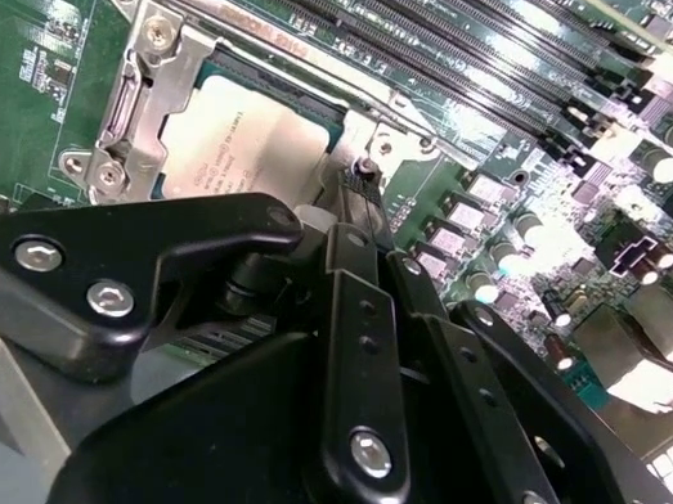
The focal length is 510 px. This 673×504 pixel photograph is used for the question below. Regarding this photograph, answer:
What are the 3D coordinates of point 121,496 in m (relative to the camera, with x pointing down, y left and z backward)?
(0.026, 0.023, -0.053)

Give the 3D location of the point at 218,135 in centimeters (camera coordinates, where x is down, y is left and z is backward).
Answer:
(-3.3, 3.4, -14.2)

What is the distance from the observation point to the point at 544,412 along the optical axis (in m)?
0.104

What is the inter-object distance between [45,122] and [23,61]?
0.059 feet

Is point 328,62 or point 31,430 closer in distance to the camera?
point 31,430

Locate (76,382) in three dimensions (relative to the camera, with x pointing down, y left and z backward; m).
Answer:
(0.018, 0.036, -0.070)

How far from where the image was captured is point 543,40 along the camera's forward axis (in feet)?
0.447

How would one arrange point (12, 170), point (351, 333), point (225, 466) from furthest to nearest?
point (12, 170) → point (351, 333) → point (225, 466)

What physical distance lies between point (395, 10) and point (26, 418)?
4.78 inches

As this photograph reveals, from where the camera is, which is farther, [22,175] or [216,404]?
[22,175]

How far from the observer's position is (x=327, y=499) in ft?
0.205

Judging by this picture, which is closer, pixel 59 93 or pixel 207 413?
pixel 207 413

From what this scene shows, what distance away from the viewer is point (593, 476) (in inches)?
3.60

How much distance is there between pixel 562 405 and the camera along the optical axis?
10.4cm

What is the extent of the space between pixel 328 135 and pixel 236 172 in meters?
0.029

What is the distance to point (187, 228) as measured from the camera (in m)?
0.093

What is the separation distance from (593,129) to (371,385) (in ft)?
0.335

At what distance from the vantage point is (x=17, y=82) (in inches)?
5.49

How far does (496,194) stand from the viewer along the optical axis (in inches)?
6.19

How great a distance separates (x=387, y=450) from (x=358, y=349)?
0.018 metres

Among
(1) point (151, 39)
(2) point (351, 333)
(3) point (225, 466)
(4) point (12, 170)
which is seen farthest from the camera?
(4) point (12, 170)

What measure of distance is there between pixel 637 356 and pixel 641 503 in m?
0.092

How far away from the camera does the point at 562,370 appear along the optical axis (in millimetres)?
204
